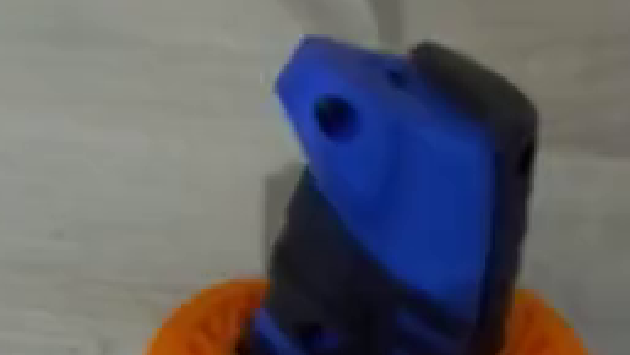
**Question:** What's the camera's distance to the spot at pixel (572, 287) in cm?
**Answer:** ~24.7 centimetres

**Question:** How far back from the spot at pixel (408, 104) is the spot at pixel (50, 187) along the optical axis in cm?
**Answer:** ~7.6 centimetres

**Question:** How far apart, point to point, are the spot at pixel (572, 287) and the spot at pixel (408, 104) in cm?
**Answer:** ~10.8 centimetres

